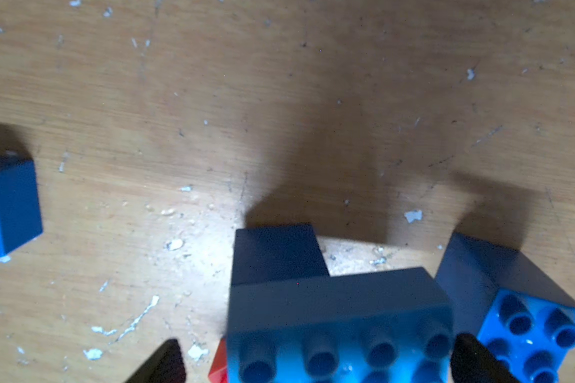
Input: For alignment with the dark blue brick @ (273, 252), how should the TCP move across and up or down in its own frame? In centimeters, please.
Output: left 1.4 cm and up 0.8 cm
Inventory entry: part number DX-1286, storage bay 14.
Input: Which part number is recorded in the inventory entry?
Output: The recorded part number is DX-1286.
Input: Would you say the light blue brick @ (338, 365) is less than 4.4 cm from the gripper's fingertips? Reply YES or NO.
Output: YES
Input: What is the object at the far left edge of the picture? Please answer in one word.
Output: Brick
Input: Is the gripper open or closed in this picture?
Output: Partly open
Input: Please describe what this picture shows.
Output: The picture shows several blue toy bricks and a small part of a red one on a worn wooden surface, with the dark tips of a gripper visible at the bottom edge.
